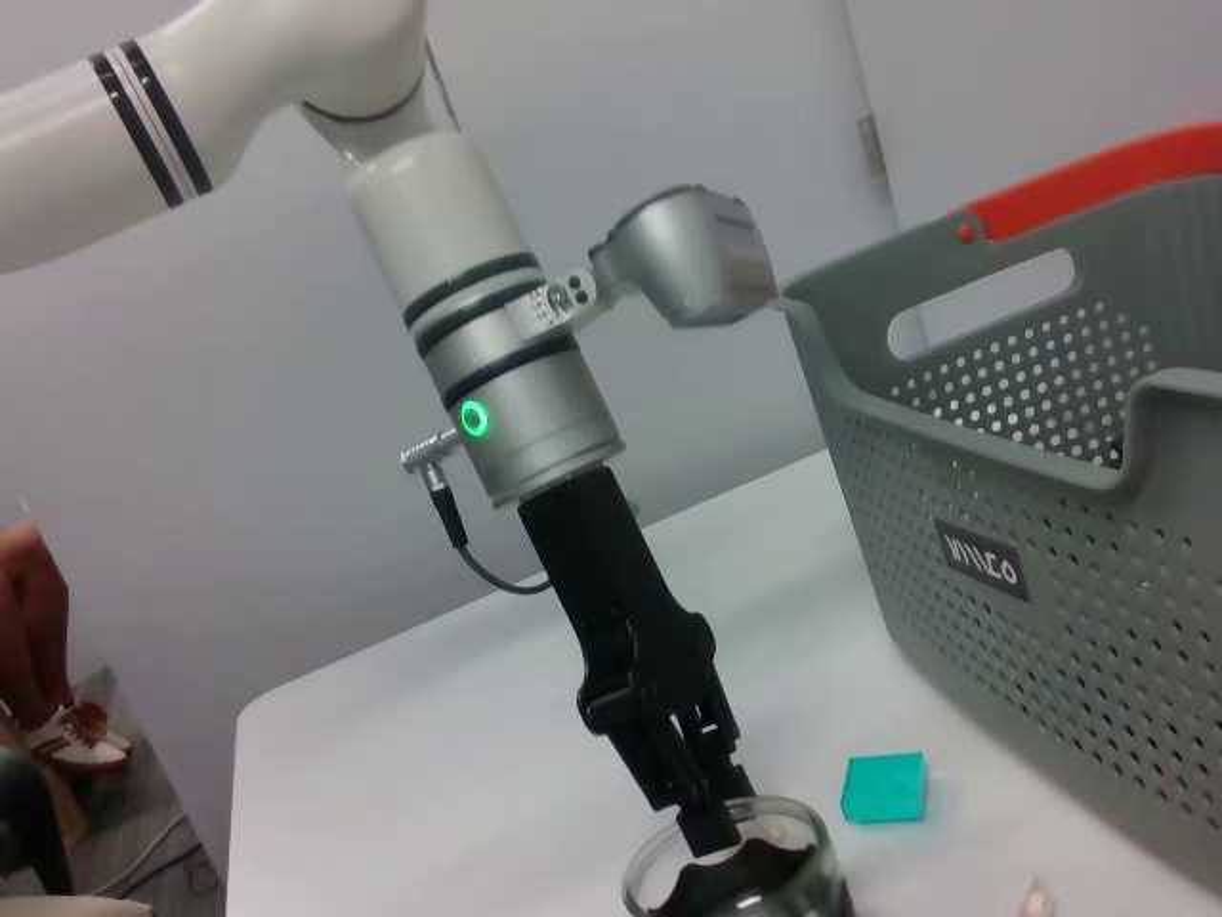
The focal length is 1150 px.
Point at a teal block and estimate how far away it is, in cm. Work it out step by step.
Pixel: (884, 784)
Edge pixels: (844, 788), (925, 788)
Apparent size = 925 - 844 = 81 px
Physical size ~ 3.4 cm
Distance = focal length * physical size / apparent size = 1150 * 3.4 / 81 = 48.3 cm
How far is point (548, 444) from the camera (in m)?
0.434
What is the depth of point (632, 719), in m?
0.437
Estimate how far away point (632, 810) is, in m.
0.558
